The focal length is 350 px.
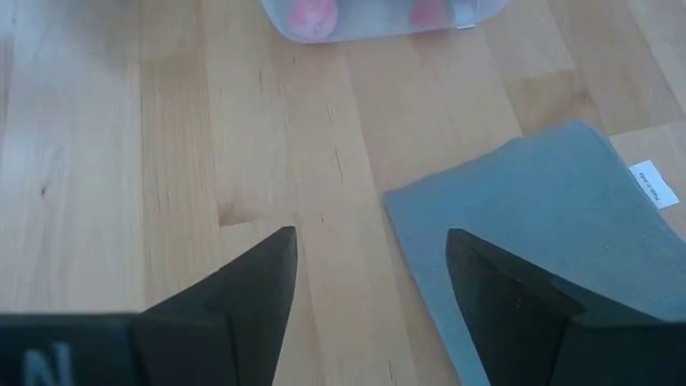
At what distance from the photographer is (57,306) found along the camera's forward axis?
0.192m

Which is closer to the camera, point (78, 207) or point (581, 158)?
point (581, 158)

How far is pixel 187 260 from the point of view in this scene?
0.637ft

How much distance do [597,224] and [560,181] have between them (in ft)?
0.087

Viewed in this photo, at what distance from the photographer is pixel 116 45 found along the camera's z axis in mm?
244

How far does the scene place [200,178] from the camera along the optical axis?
0.208 meters

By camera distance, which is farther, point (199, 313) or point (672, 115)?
point (672, 115)

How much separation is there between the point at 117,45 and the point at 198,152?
111mm

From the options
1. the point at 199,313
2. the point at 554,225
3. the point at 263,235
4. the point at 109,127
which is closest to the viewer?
the point at 199,313

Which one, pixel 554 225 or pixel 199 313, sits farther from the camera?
pixel 554 225

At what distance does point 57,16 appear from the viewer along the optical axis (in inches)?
10.08

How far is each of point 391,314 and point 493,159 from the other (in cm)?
9.7

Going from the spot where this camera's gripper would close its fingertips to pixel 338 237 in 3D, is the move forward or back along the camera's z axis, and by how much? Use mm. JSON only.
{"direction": "forward", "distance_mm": 83}

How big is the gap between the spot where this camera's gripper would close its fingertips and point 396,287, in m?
0.081

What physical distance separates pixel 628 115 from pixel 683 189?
49 mm

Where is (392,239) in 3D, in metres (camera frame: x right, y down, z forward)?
(0.027, 0.025, 0.189)

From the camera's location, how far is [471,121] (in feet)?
0.679

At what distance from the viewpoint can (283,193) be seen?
20.2 cm

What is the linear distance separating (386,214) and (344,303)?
5.3cm

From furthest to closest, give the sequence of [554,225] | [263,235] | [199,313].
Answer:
[263,235], [554,225], [199,313]

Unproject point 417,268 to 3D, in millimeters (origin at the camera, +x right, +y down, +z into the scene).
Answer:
(38, 39, 180)

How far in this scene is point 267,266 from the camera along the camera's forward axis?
0.077 m

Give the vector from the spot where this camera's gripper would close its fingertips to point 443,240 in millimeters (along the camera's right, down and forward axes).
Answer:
(40, 5, 65)

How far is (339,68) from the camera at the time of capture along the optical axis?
0.736ft

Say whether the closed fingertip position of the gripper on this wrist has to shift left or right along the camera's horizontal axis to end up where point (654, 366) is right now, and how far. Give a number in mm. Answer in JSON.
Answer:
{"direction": "right", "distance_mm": 27}

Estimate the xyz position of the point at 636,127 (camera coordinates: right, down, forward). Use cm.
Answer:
(17.0, -3.8, 19.9)

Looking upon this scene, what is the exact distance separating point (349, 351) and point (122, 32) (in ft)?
0.865
